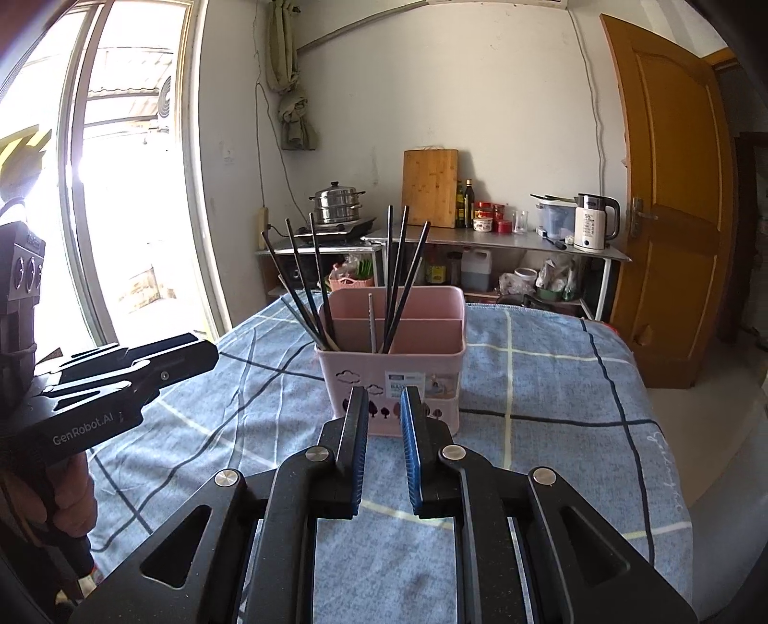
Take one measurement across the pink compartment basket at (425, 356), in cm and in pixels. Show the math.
True span ≈ 13.5 cm
Opposite edges: (320, 363), (462, 360)
Apparent span = √((462 − 320)² + (363 − 360)²) = 142 px
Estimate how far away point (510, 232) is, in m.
1.333
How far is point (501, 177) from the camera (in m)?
1.325
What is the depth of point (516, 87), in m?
1.057
